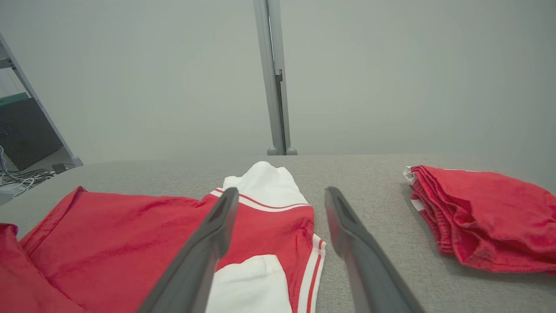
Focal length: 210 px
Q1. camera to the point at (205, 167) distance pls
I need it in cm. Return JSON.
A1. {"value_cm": 45.7}

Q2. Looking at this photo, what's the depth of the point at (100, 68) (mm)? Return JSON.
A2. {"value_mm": 768}

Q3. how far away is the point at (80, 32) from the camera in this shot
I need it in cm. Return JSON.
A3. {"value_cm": 71.1}

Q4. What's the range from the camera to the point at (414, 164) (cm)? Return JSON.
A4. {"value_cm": 39.4}

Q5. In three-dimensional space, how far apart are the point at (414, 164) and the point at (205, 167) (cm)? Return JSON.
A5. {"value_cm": 41.3}

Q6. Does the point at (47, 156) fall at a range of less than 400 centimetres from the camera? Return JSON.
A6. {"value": true}

